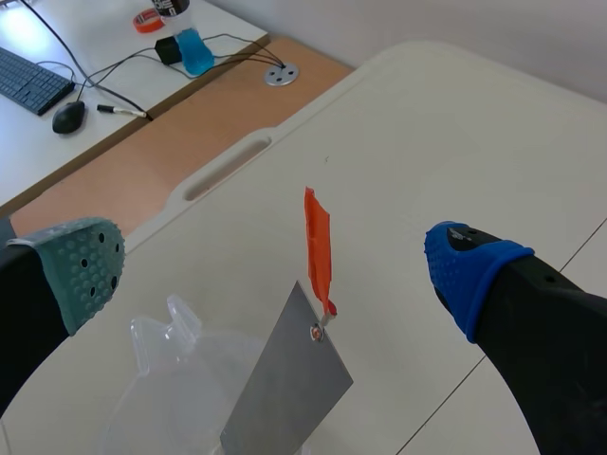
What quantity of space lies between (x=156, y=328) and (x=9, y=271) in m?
0.226

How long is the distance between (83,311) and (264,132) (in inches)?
12.51

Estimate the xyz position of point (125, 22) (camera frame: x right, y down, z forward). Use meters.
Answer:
(-0.514, -0.571, 1.027)

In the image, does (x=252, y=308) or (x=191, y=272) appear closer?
(x=252, y=308)

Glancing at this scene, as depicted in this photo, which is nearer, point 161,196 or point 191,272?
point 191,272

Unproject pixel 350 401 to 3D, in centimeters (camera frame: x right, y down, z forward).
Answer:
(2.6, 11.0, 23.0)

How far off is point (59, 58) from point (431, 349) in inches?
46.05

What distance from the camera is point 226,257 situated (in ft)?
0.999

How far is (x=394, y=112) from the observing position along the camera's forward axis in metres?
0.359

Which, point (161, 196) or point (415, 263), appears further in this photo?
point (161, 196)

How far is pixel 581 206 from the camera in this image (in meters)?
0.272

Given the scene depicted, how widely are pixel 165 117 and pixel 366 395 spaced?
726 millimetres

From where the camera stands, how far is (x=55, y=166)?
0.737 meters

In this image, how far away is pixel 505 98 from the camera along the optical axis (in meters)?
0.343

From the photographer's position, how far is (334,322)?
25.9 cm

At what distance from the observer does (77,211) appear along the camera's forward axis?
0.669 m

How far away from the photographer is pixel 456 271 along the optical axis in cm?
9.6
